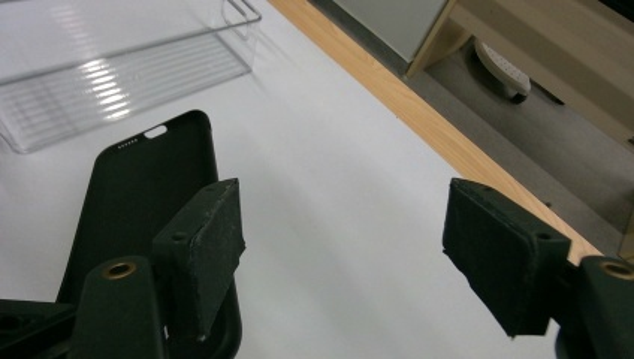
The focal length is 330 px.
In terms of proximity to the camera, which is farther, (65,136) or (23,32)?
(23,32)

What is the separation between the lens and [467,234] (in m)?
0.09

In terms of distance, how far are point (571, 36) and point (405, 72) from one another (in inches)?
25.42

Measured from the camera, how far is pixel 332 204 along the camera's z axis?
0.34m

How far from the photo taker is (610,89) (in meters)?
1.08

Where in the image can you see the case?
(141, 217)

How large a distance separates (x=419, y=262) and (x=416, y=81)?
4.701 ft

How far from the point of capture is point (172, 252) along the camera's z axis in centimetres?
6.8

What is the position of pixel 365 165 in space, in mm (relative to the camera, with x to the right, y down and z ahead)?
(57, -16, 374)

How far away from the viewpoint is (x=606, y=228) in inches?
53.32

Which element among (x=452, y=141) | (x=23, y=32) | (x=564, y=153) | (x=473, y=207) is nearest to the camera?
(x=473, y=207)

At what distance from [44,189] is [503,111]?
71.51 inches

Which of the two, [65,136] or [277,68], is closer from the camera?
[65,136]

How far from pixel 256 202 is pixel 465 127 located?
55.39 inches

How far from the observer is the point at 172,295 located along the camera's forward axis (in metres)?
0.07

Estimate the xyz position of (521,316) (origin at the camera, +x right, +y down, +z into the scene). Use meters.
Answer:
(0.044, 0.030, 0.070)

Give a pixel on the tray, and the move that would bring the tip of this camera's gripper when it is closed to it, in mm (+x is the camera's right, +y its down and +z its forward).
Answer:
(112, 83), offset (-225, -109, 231)

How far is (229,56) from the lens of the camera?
410mm

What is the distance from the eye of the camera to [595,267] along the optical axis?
62mm
